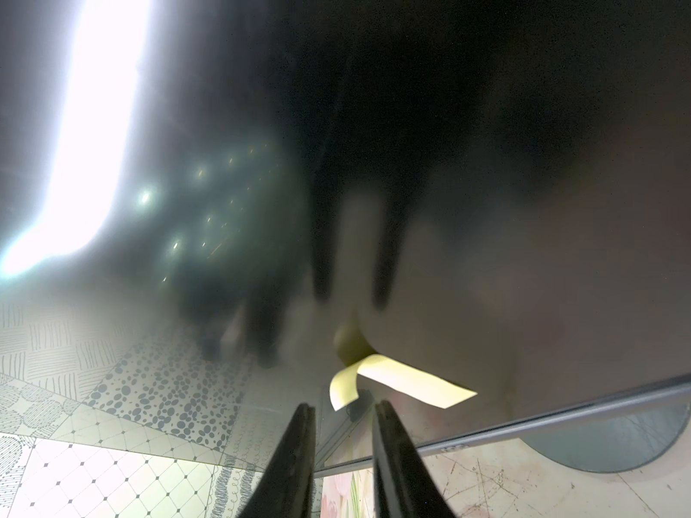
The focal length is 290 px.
**Question:** In three-dimensional space, how far apart are the surface at column 574, row 480 and the surface at column 681, row 204?
(a) 72 cm
(b) 36 cm
**Answer:** b

**Question:** Which is closer: the surface at column 108, row 205, the surface at column 221, row 472?
(a) the surface at column 221, row 472
(b) the surface at column 108, row 205
**Answer:** b

**Question:** Can you see whether the surface at column 574, row 480 or the surface at column 72, row 258 is farther from the camera?
(a) the surface at column 574, row 480
(b) the surface at column 72, row 258
**Answer:** a

**Question:** Give me the range from the camera to the surface at column 600, row 85.
(a) 4 cm
(b) 2 cm
(c) 3 cm
(d) 7 cm
**Answer:** a

**Question:** Camera-to-surface at column 168, row 498 range?
(a) 34 cm
(b) 64 cm
(c) 121 cm
(d) 230 cm
**Answer:** b

**Question:** From the camera, how far is the surface at column 681, row 204?
(a) 6 cm
(b) 9 cm
**Answer:** a

**Question:** dist the surface at column 221, row 472 to the surface at column 72, row 258?
(a) 81 cm
(b) 162 cm
**Answer:** a

